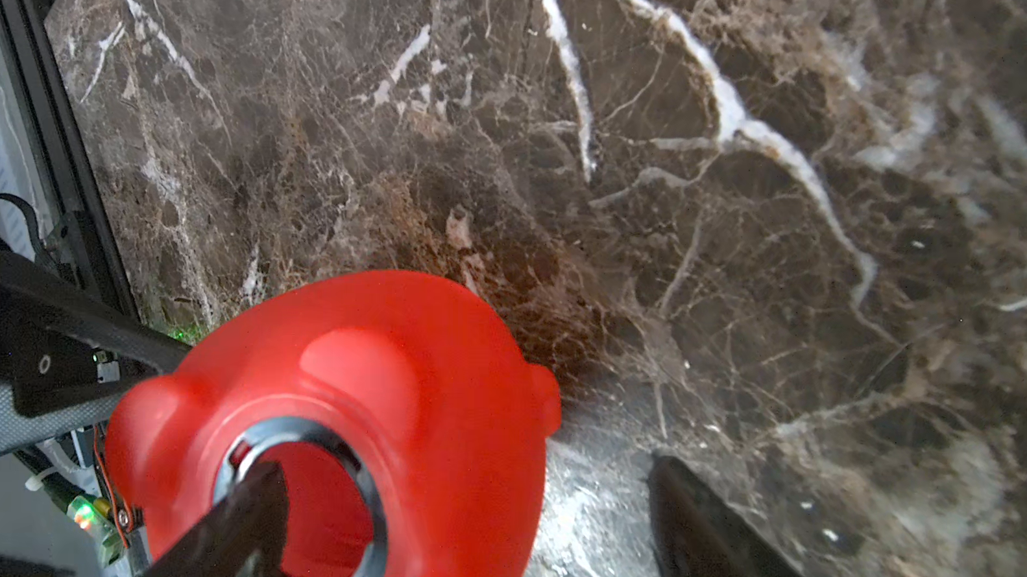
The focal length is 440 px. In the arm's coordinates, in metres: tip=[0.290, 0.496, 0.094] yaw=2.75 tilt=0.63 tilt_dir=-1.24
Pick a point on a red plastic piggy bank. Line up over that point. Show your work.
Red plastic piggy bank: at (371, 381)
Going straight down, the gripper lands at: (469, 483)
Gap right in the picture ≈ -0.018 m
Gap up in the picture ≈ 0.022 m
Picture right, in the arm's axes = (cos(yaw), sin(yaw)) = (cos(2.75), sin(2.75)) = (-0.924, 0.382)
Picture up, in the arm's axes = (-sin(yaw), cos(yaw)) = (-0.382, -0.924)
Move = gap right × picture right + gap up × picture up = -0.018 × (-0.924, 0.382) + 0.022 × (-0.382, -0.924) = (0.008, -0.027) m
Goal = tip + move = (0.290, 0.496) + (0.008, -0.027) = (0.298, 0.469) m
Distance to move = √(0.008² + (-0.027)²) = 0.028 m
Lined up already (within 0.02 m)? 0.028 ≥ 0.02, so no
